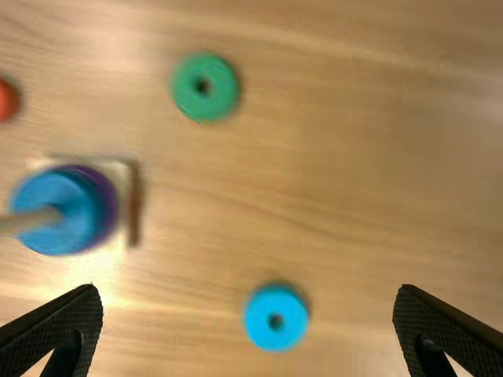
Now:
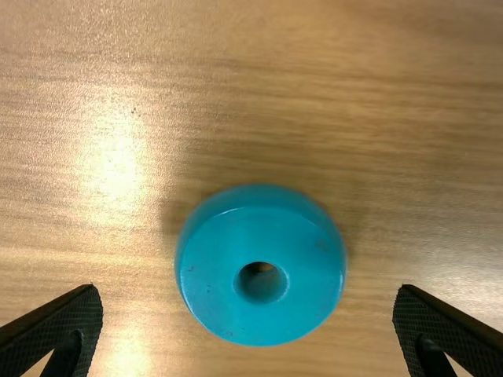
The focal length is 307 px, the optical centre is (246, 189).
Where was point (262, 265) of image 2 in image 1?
[276, 317]
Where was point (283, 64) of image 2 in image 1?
[289, 244]
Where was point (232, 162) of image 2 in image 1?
[268, 275]
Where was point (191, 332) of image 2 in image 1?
[239, 351]
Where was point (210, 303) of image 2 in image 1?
[258, 330]
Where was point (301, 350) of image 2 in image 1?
[288, 362]
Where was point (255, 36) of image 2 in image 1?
[281, 235]
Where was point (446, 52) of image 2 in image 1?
[341, 245]
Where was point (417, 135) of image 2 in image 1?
[333, 270]
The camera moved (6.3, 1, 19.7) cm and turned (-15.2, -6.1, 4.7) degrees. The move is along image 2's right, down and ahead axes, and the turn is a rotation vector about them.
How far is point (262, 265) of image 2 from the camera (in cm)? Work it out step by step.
In image 1: (276, 317)
Lens distortion: small
Corrected for the turn = (276, 317) rotated by (15.2, 6.1, -4.7) degrees = (313, 226)
Disparity in x = 313 - 262 = 51 px
Pixels from centre = 313 - 246 = 67 px
Depth = (focal length · move right - pixels from centre · move ahead) / disparity = (307 · 6.3 - 67 · 19.7) / 51 = (1934.1 - 1319.9) / 51 = 614.2 / 51 = 12.0 cm
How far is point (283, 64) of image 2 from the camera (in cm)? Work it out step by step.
In image 1: (289, 244)
Lens distortion: small
Corrected for the turn = (289, 244) rotated by (15.2, 6.1, -4.7) degrees = (324, 157)
Disparity in y = 157 - 64 = 93 px
Pixels from centre = 157 - 189 = -32 px
Depth = (focal length · move down - pixels from centre · move ahead) / disparity = (307 · 1 - (-32) · 19.7) / 93 = (307 - (-630.4)) / 93 = 937.4 / 93 = 10.1 cm
